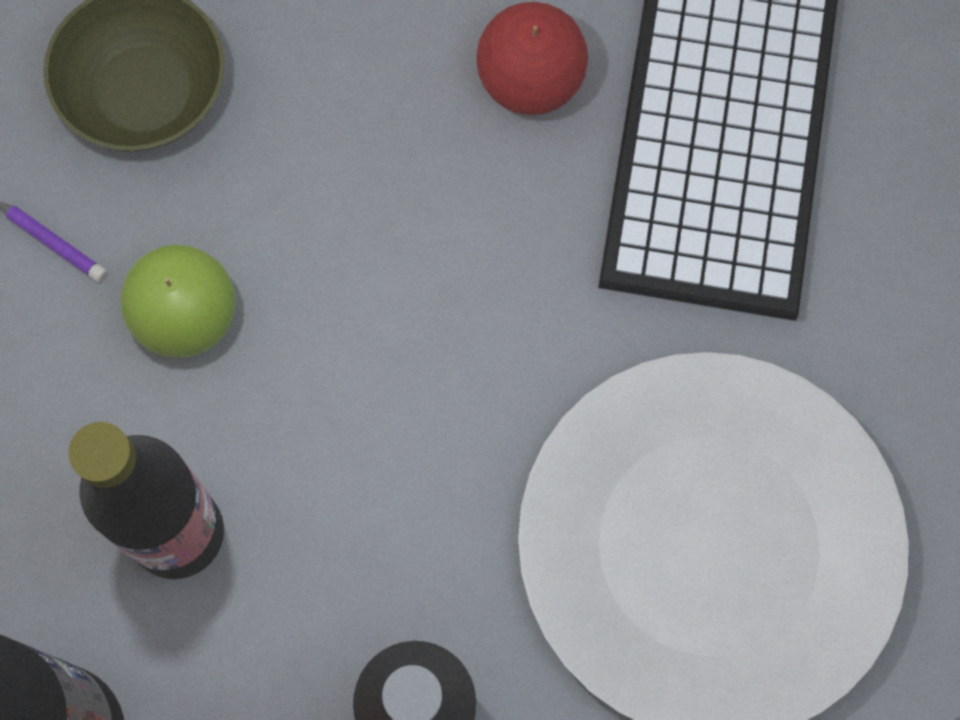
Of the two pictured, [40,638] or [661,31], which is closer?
[40,638]

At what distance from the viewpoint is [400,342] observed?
1.07 metres

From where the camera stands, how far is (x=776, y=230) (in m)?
1.07

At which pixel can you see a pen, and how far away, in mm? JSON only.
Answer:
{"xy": [54, 242], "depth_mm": 1072}

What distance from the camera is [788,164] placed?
1.09m

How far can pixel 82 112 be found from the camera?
109.3cm

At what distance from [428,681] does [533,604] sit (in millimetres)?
176

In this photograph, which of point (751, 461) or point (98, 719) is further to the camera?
point (751, 461)

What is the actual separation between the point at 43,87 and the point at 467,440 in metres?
0.38

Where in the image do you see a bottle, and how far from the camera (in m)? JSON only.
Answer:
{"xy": [146, 500], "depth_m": 0.865}

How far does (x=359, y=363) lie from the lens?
1.06m

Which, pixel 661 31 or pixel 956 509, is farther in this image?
pixel 661 31

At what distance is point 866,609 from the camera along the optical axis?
3.310ft

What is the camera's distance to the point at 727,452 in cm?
104.6

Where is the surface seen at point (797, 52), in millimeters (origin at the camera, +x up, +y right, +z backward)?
(207, 213, -1108)

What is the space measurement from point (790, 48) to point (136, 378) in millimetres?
486

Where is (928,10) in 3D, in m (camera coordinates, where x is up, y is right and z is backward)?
(0.241, 0.309, -1.137)

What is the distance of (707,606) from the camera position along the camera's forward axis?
1020 mm

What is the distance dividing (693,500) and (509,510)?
0.12m
